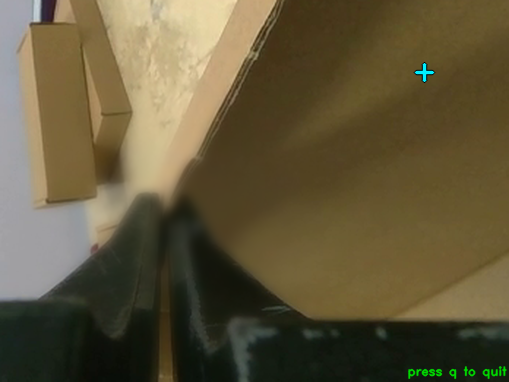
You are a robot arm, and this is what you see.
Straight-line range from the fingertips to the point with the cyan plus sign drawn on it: 7.0 cm.
